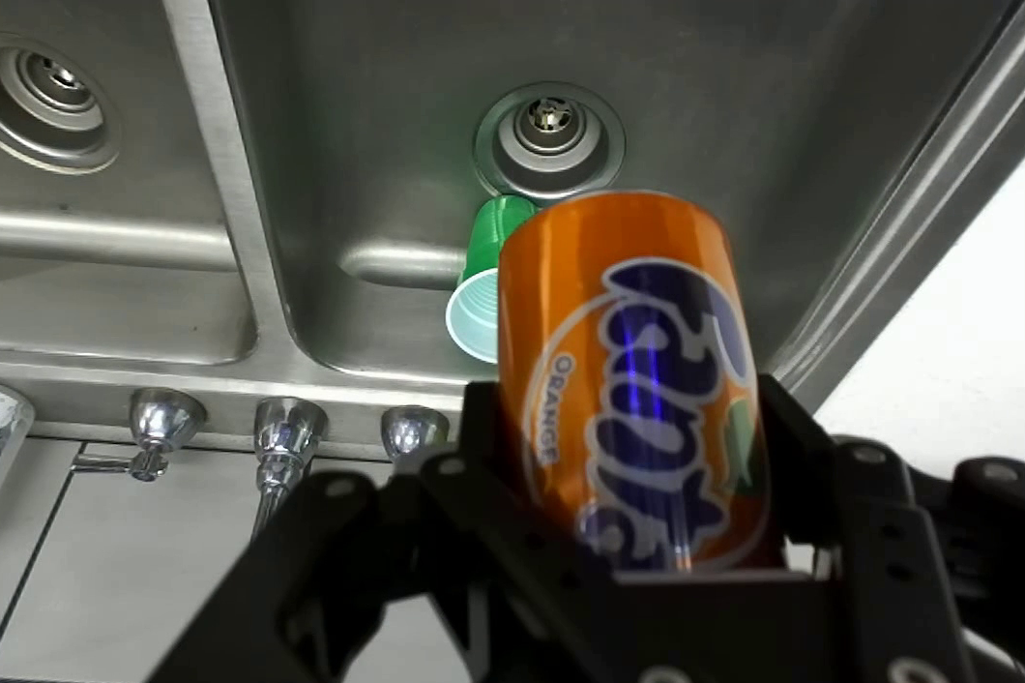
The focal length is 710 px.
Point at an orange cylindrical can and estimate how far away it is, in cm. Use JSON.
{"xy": [632, 364], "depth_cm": 13.2}
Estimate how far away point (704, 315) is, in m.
0.138
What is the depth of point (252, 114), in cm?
38.0
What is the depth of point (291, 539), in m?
0.103
